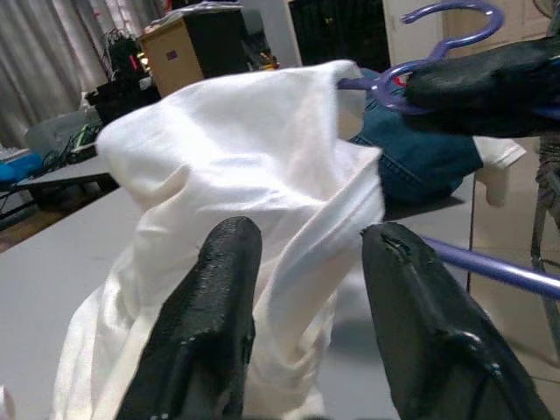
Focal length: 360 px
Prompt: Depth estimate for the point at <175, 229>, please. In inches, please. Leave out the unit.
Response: 6.4

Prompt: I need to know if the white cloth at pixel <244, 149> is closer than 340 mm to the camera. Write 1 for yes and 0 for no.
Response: 1

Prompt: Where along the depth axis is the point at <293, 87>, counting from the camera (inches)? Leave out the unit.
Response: 7.0

